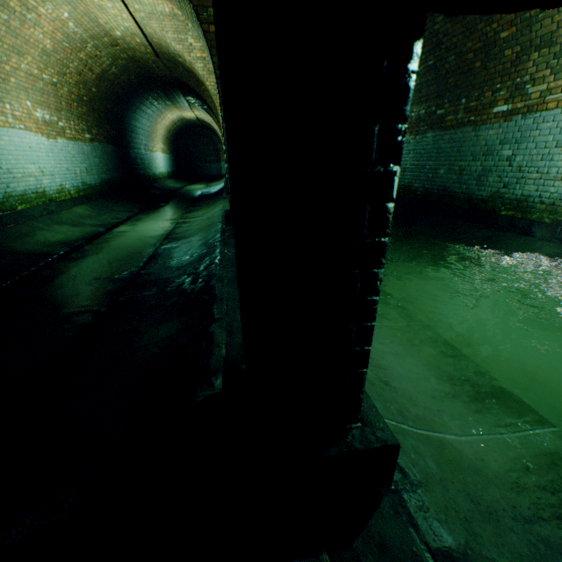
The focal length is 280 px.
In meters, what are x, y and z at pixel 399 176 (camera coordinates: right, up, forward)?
(3.50, 3.06, 8.27)

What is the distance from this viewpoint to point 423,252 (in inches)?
209

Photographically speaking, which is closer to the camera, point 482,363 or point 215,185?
point 482,363

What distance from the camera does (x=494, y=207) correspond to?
17.7 feet

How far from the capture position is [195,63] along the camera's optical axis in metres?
7.97

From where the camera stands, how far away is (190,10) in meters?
4.29

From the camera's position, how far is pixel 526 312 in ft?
10.8

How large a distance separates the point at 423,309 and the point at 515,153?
151 inches

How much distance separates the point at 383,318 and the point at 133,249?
5.13 meters

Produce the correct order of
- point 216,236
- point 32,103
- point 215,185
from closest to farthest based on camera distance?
point 216,236, point 32,103, point 215,185

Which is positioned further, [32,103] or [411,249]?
[32,103]

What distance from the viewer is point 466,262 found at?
14.8 ft

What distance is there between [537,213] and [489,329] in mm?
3115

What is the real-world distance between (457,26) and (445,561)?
7.76 metres

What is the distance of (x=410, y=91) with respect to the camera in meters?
0.65

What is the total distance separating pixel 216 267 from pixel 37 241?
15.4ft

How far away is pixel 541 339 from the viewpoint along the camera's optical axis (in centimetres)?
280

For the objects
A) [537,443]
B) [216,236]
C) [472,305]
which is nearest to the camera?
[537,443]

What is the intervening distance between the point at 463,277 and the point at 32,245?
25.2ft

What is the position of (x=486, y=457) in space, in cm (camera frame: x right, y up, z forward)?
(109, -94, 149)

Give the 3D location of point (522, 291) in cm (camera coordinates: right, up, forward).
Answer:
(305, -14, 354)

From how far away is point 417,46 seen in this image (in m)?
0.62

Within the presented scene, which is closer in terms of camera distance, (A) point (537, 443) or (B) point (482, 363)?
(A) point (537, 443)
